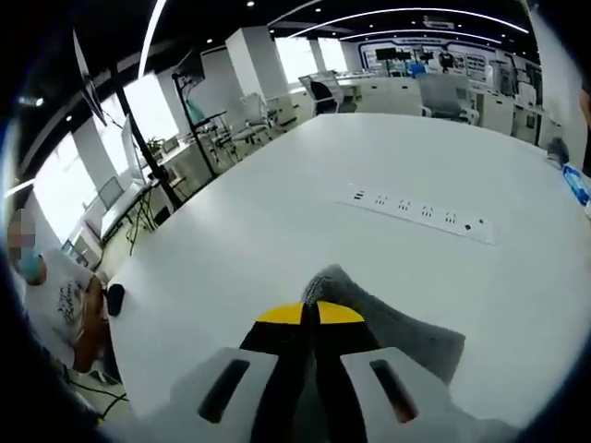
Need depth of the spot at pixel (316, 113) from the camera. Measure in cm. roughly 201.5 cm
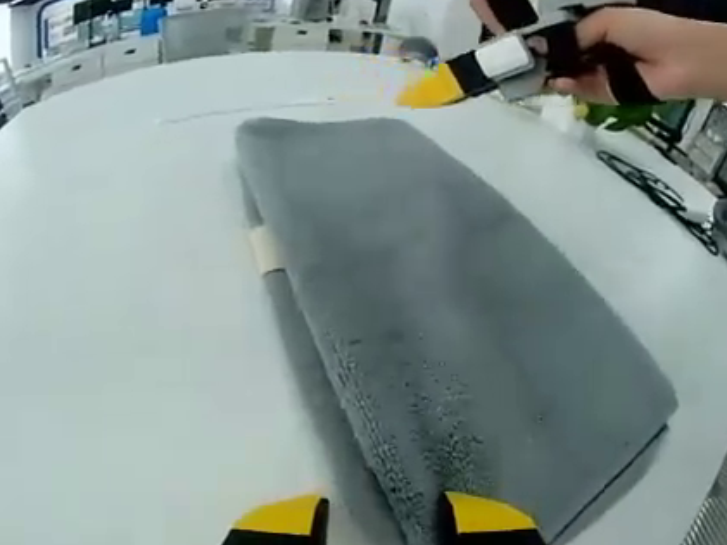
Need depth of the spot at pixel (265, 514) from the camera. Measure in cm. roughly 8.3 cm
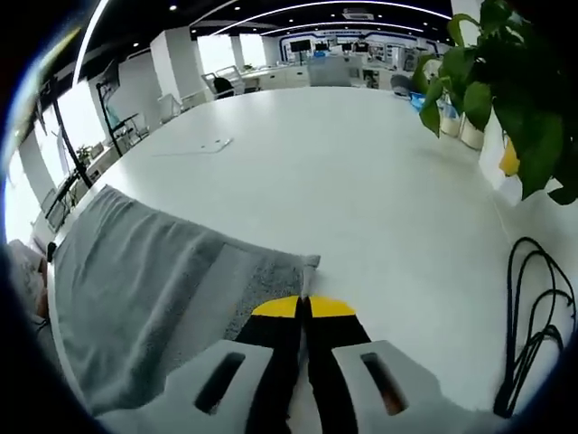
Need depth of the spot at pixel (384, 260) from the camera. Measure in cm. roughly 13.8 cm
